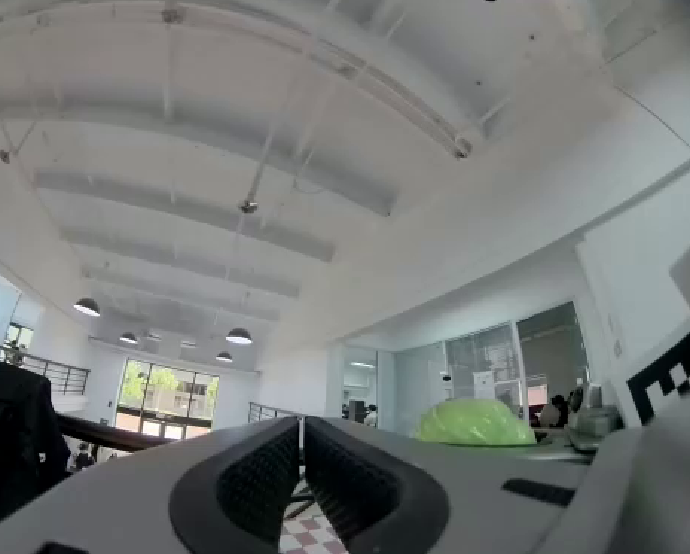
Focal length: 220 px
Depth reading at the surface at [427, 362], in meters? No need to be exact. Return JSON. -> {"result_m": 4.0}
whether the surface at [149, 285] is farther from the viewer than the surface at [180, 329]
Return JSON. -> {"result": false}
From this vantage point, how far off is the surface at [113, 353], in meters? No need to be exact. Return JSON. -> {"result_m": 4.2}
Depth to the surface at [405, 361], please. Give it in meters. No need to be exact. Return JSON. -> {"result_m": 4.4}
How far off is the surface at [180, 329] from the surface at [149, 285], in meters? No need to be exact. Return JSON. -> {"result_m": 2.0}
Pick the nearer of the surface at [165, 133] and the surface at [146, 380]. Return JSON. -> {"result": "surface at [165, 133]"}
Give me the direct distance from the surface at [113, 353] to the surface at [405, 361]. Give it in meters. No need to be exact. Return JSON. -> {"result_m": 7.9}
